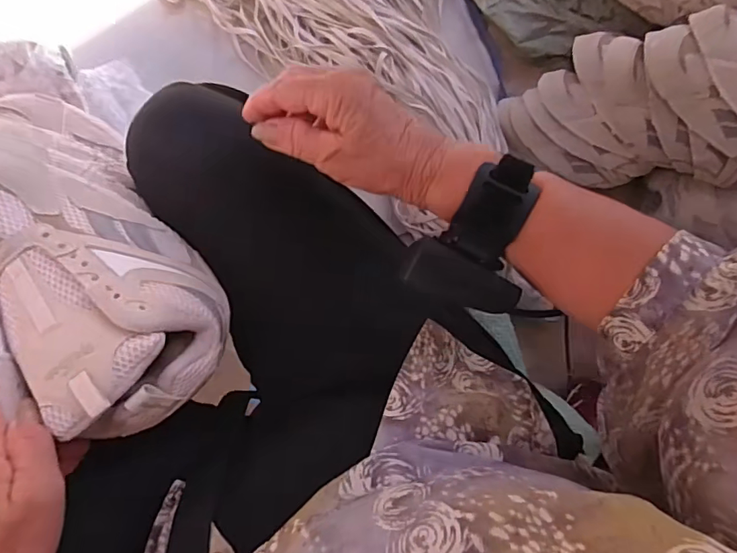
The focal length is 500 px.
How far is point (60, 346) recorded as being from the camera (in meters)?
0.29

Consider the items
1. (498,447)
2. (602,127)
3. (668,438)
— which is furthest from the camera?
(602,127)

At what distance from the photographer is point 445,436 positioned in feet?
0.94

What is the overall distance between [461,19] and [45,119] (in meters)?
0.62

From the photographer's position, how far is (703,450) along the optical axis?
0.21 metres

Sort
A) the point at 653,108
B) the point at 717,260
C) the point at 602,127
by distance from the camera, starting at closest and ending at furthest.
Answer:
the point at 717,260, the point at 653,108, the point at 602,127

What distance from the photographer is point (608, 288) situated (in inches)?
10.28

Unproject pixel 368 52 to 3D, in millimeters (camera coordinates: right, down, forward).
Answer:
(2, -318, 708)

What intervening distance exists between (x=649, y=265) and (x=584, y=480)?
139 mm

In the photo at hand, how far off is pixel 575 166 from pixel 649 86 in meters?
0.17

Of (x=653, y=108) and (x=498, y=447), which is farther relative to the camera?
(x=653, y=108)

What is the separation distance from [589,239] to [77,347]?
286mm

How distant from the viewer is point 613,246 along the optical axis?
25.5 centimetres

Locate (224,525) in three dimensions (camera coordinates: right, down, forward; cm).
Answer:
(-8.2, 14.3, 28.8)

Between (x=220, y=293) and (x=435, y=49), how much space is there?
0.56 m

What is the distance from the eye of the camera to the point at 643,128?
2.084 ft

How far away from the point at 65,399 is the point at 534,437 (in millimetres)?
273

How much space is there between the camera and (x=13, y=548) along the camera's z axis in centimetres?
24.9

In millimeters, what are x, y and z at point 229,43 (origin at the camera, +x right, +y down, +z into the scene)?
(-204, -345, 750)

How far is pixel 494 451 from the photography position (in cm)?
28.1

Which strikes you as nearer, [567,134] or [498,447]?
[498,447]

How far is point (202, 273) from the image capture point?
34.3 cm

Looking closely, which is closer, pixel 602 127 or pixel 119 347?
pixel 119 347
